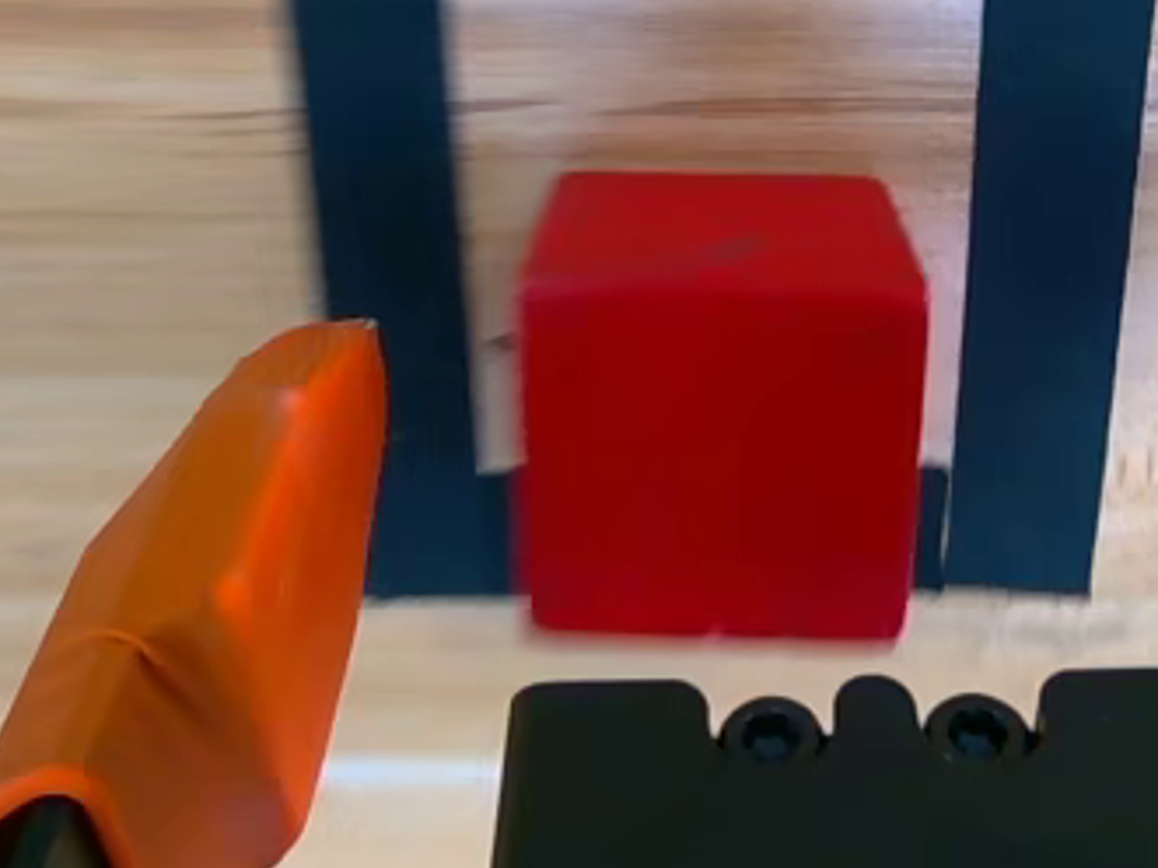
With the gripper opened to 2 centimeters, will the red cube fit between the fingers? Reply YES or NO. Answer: NO.
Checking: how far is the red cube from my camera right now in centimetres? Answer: 13.1 centimeters.
